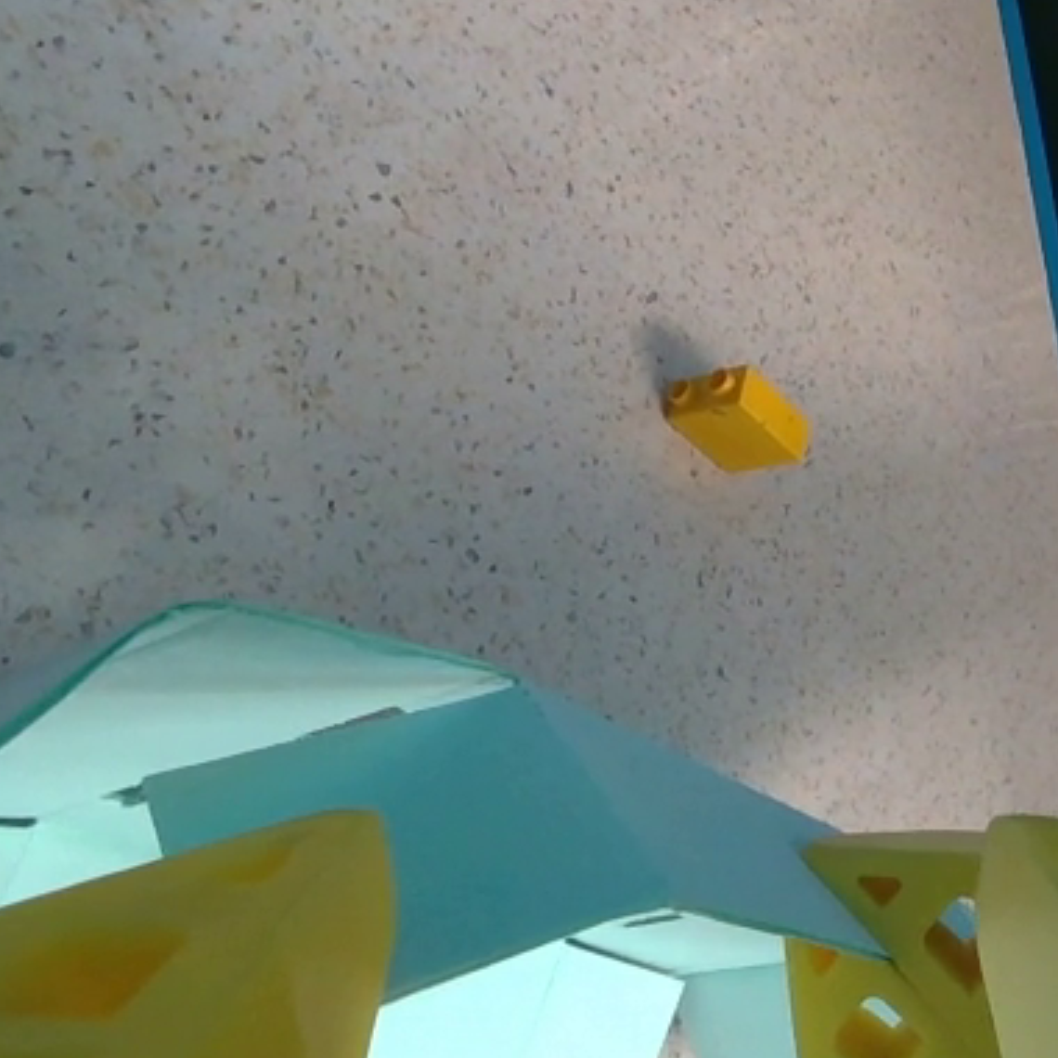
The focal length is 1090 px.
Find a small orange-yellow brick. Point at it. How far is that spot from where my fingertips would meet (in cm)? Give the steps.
Where the fingertips would meet: at (682, 867), depth ≈ 9.3 cm
Small orange-yellow brick: at (736, 419), depth ≈ 35.3 cm
Ahead = object depth − fingertip depth = 35.3 − 9.3 = 26.0 cm
Right of the fingertips ≈ 2.1 cm
Down from the fingertips ≈ -5.0 cm
Distance = √(ahead² + right² + down²) = √(26.0² + 2.1² + (-5.0)²) = 26.6 cm
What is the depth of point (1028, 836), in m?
0.082
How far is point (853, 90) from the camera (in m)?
0.508
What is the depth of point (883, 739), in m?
0.444
